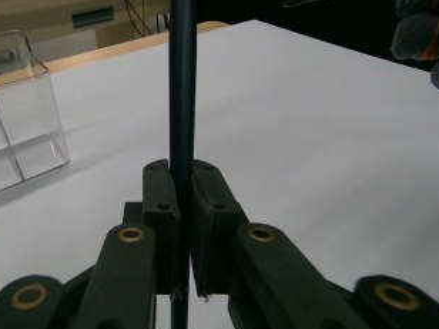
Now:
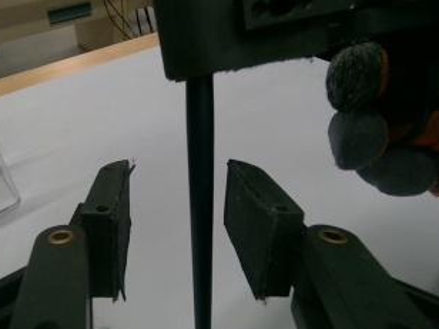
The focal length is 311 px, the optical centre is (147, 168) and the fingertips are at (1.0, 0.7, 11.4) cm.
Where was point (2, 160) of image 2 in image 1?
[59, 124]
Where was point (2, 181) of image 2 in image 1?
[51, 145]
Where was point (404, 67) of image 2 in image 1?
out of view
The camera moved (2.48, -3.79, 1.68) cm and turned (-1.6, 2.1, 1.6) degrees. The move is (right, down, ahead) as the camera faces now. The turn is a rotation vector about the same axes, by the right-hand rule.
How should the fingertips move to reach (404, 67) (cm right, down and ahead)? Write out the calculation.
In image 1: out of view, so can't triangulate
Depth ≈ 9.9 cm
Right of the camera = (x - centre x) * depth / focal length = (404 - 147) * 9.9 / 311 = 8.2 cm
Down from the camera = (y - centre y) * depth / focal length = (67 - 168) * 9.9 / 311 = -3.2 cm
Offset = (right, down, depth) - fingertips = (8.2, -3.2, 9.9) - (1.0, 0.7, 11.4) = (7.2, -3.9, -1.5) cm
Is that point where the fingertips would close? no
